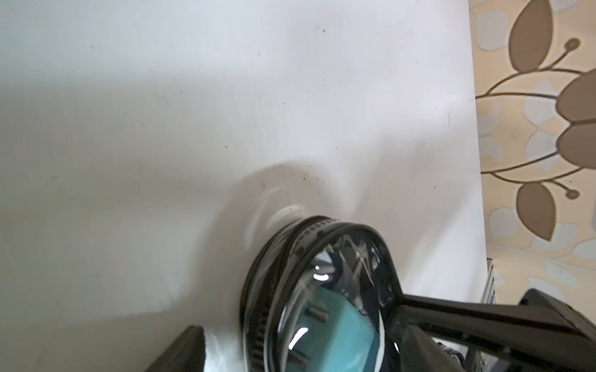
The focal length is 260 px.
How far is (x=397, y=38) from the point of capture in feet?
0.736

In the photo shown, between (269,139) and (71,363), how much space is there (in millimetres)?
93

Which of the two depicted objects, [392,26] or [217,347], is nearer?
[217,347]

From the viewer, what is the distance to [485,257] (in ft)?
1.630

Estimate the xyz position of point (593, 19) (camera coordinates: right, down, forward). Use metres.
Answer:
(0.438, -0.230, 0.385)

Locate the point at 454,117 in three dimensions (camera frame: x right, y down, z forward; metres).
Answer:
(0.213, -0.087, 0.354)

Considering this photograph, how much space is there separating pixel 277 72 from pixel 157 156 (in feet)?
0.215

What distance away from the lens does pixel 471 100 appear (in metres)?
0.424

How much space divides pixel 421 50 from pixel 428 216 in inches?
6.26

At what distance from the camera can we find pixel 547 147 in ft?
1.487

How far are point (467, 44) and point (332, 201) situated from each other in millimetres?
412

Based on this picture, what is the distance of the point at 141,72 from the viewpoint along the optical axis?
8.3cm

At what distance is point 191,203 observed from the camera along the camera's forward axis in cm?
9.4

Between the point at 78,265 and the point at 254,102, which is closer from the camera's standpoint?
the point at 78,265

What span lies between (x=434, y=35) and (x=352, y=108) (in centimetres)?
20.3

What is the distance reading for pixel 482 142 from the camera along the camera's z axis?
1.685 feet

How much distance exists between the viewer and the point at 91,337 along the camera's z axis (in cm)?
7.4

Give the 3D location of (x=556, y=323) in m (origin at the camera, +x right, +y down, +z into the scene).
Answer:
(0.123, 0.061, 0.121)

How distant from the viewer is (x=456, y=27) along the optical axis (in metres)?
0.367

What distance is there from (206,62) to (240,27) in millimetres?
24

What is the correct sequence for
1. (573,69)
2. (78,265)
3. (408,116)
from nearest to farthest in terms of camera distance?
1. (78,265)
2. (408,116)
3. (573,69)

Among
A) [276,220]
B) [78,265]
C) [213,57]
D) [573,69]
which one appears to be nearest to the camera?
[78,265]

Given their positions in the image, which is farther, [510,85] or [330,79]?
[510,85]
